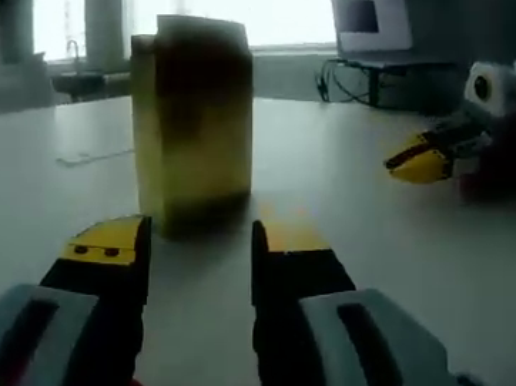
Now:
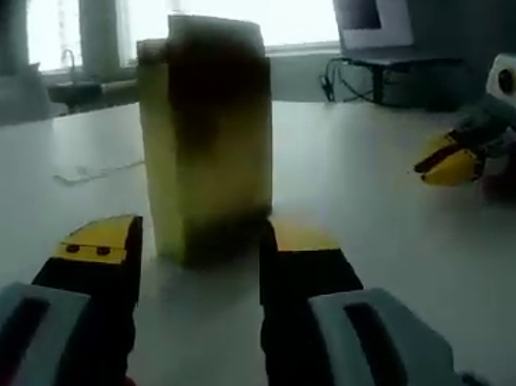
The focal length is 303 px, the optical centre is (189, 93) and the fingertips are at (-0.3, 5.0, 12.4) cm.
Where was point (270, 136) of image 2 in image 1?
[250, 128]
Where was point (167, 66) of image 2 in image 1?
[155, 62]
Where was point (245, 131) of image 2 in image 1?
[228, 124]
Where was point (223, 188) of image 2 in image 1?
[205, 176]
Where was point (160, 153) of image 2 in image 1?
[147, 142]
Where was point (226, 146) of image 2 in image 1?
[210, 138]
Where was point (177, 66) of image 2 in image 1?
[164, 62]
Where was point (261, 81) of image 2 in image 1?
[243, 79]
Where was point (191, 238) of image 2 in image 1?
[175, 216]
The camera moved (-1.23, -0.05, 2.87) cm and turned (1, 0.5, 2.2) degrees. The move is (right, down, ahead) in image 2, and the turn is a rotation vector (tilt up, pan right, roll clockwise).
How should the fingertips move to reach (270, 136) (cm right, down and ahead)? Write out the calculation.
Same point in image 1: (250, 128)
Lens distortion: too large to triangulate
Estimated depth ~ 26.6 cm
Right of the camera ~ 7.3 cm
Down from the camera ~ 3.8 cm
From the fingertips = (right, down, depth) - fingertips = (7.3, 3.8, 26.6) - (-0.3, 5.0, 12.4) = (7.6, -1.2, 14.2) cm
Between the fingers? no
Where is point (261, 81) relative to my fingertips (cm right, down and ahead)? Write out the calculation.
Same point in image 1: (243, 79)
Lens distortion: small
Without the rotation = (243, 79) rotated by (-1, -0.5, -2.2) degrees = (240, 82)
Shift in x = 240 - 261 = -21 px
Pixels from centre = 240 - 189 = 51 px
Depth = (focal length * move right - pixels from centre * move ahead) / shift = (303 * (-1.23) - 51 * 2.87) / (-21) = (-372.69 - 146.37) / (-21) = -519.06 / (-21) = 24.7 cm
Right of the camera = (x - centre x) * depth / focal length = (261 - 189) * 24.7 / 303 = 5.9 cm
Down from the camera = (y - centre y) * depth / focal length = (81 - 93) * 24.7 / 303 = -1.0 cm
From the fingertips = (right, down, depth) - fingertips = (5.9, -1.0, 24.7) - (-0.3, 5.0, 12.4) = (6.2, -6.0, 12.3) cm
Between the fingers? no
